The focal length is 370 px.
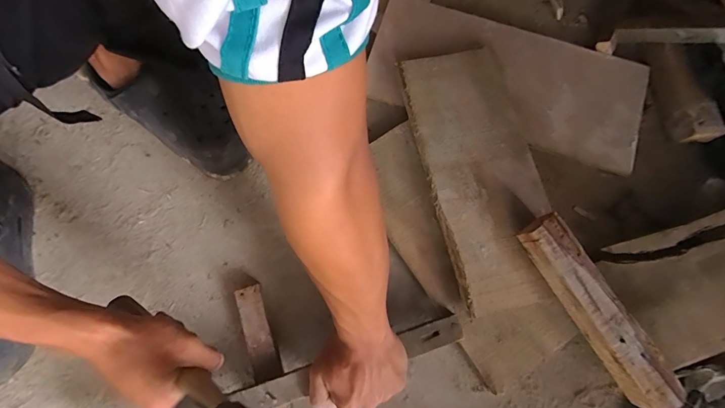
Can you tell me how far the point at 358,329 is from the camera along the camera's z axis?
0.356 metres

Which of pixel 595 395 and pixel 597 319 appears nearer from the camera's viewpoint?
pixel 597 319

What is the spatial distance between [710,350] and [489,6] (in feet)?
1.790

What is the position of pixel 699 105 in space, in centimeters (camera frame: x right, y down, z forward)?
(46.0, -13.4, 50.5)

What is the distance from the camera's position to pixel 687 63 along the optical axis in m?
0.514

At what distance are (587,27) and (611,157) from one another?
213mm

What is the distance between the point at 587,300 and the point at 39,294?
0.524 m

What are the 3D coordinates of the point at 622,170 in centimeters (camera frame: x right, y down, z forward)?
(36.2, -4.6, 51.6)

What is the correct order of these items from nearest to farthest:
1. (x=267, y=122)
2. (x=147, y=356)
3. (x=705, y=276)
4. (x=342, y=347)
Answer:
(x=267, y=122) < (x=147, y=356) < (x=342, y=347) < (x=705, y=276)

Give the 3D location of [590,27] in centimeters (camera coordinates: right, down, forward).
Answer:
(35.1, -27.1, 57.1)

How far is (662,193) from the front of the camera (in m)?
0.503

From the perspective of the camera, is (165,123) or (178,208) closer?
(165,123)

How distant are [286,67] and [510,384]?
0.470 meters

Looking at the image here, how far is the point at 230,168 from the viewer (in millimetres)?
471

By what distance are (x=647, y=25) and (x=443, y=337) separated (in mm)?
514

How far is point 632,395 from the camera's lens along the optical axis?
431 mm

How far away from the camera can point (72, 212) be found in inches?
20.17

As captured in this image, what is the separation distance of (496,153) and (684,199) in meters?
0.252

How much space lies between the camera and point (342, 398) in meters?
0.395

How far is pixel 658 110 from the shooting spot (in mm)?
536

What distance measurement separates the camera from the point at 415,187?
0.503 metres

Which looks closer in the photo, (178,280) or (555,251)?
(555,251)

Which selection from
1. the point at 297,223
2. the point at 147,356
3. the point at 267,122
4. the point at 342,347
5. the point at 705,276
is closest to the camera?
the point at 267,122
